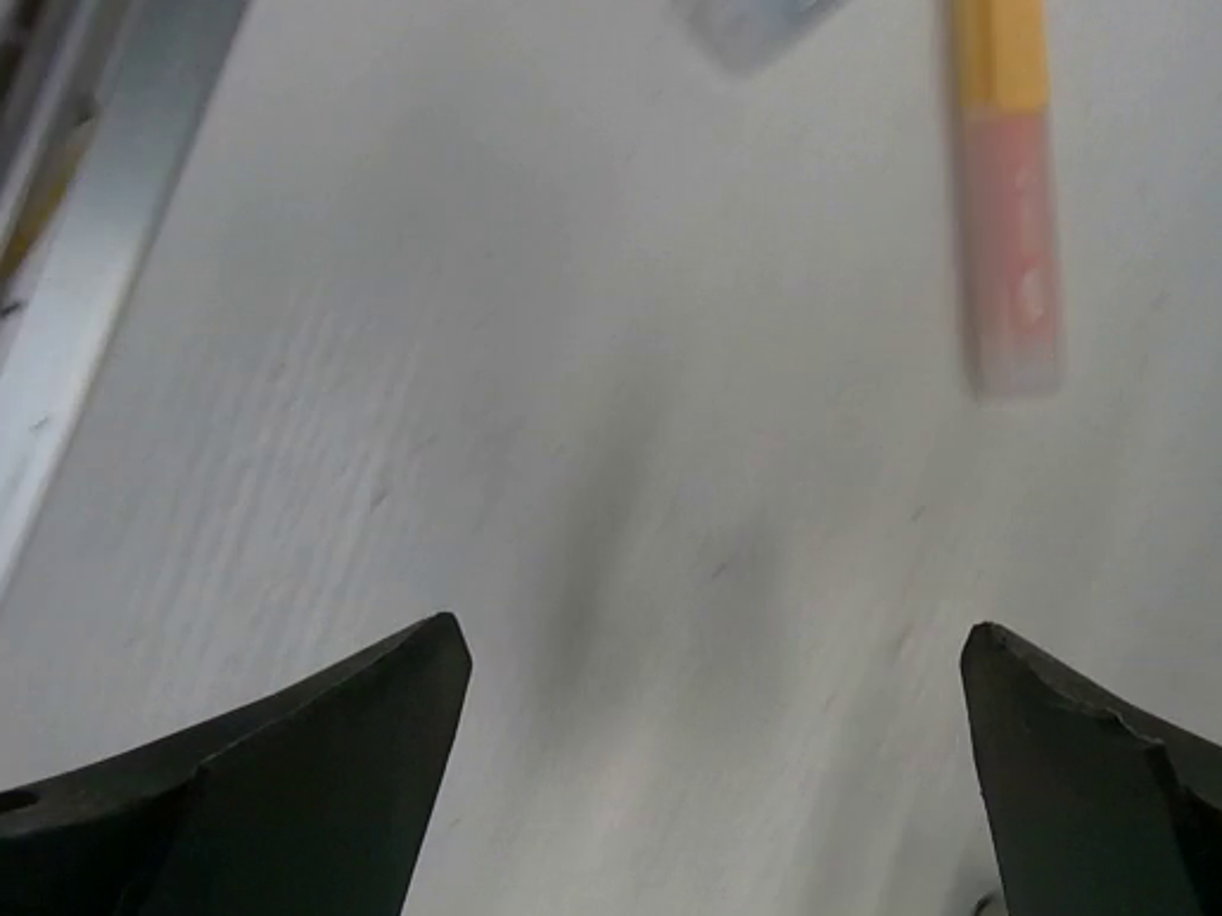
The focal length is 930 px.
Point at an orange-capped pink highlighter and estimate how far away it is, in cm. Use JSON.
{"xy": [1000, 1], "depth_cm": 22.9}
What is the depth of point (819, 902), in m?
0.256
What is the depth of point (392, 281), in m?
0.223
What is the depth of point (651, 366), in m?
0.236
